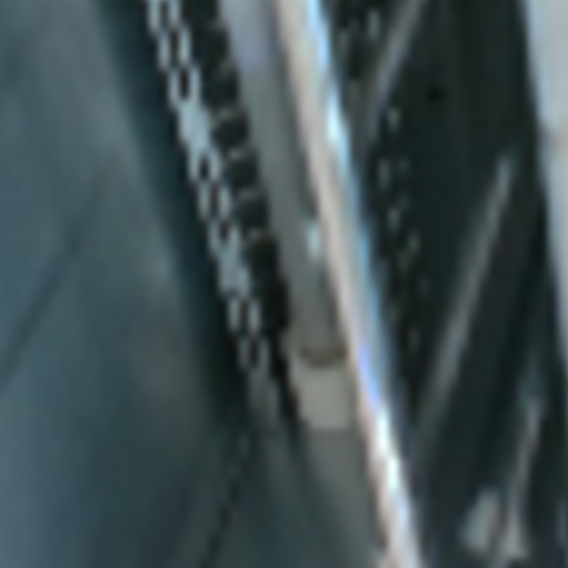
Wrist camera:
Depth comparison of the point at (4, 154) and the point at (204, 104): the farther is the point at (204, 104).
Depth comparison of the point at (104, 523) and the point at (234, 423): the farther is the point at (234, 423).
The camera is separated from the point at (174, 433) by 208mm.
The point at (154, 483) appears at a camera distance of 204mm.
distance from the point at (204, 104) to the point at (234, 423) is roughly 48mm
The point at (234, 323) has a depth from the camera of 220mm.
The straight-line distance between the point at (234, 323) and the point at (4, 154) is 62mm.
